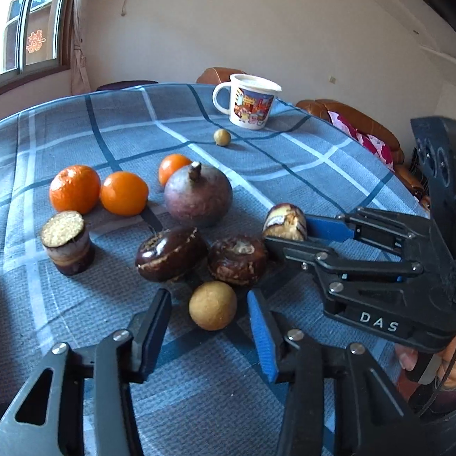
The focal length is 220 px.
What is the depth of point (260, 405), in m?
0.089
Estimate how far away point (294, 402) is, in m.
0.042
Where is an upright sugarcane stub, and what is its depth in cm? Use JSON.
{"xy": [68, 241], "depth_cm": 10.9}
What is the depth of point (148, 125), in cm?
30.5
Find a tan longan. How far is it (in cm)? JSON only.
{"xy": [212, 305], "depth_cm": 10.5}
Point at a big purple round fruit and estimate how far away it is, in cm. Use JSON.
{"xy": [197, 196], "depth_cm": 14.2}
